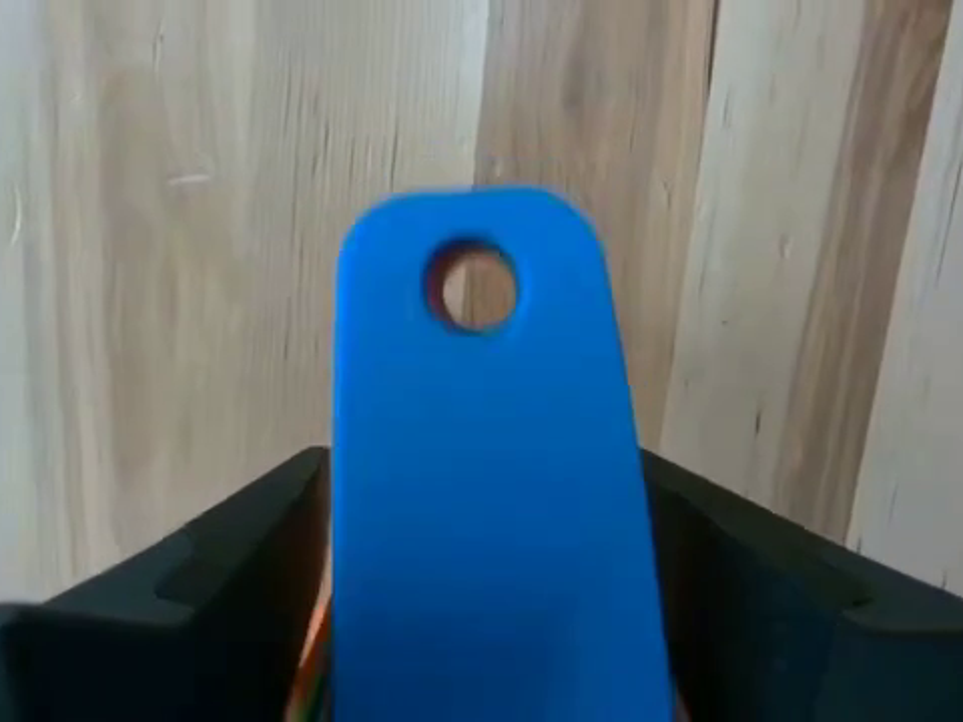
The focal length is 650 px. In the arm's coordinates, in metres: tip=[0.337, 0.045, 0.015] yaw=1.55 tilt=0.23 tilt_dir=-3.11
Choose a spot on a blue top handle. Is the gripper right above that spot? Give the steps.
Blue top handle: at (480, 504)
Spot straight below the gripper: (483, 480)
Error right in the image ≈ -0.003 m
Error up in the image ≈ 0.009 m (measured in the arm's xy plane; from this camera angle, the point appears below the landing spot)
Image right, in the arm's axes = (cos(yaw), sin(yaw)) = (cos(1.55), sin(1.55)) = (0.021, 1.000)
Image up, in the arm's axes = (-sin(yaw), cos(yaw)) = (-1.000, 0.021)
Move = error right · image right + error up · image up = -0.003 · (0.021, 1.000) + 0.009 · (-1.000, 0.021) = (-0.009, -0.003) m
Goal = tip + move = (0.337, 0.045) + (-0.009, -0.003) = (0.328, 0.042) m
Distance to move = √((-0.009)² + (-0.003)²) = 0.009 m
Lined up (within 0.02 m)? 0.009 < 0.02, so yes
